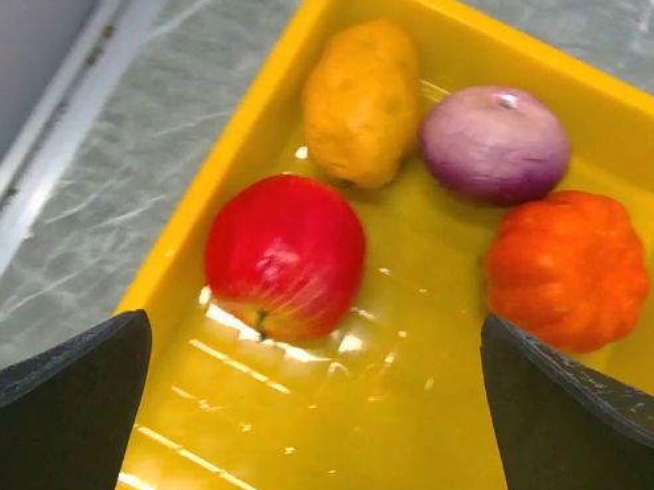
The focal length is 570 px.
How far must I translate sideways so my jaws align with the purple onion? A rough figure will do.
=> right by 8 centimeters
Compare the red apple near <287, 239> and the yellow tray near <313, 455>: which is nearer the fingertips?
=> the red apple
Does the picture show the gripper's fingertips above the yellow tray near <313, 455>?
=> yes
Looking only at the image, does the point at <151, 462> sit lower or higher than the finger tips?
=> lower
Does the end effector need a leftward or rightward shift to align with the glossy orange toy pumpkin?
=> right
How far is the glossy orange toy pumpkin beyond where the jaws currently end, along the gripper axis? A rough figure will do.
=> about 8 centimeters
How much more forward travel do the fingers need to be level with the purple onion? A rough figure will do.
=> about 14 centimeters
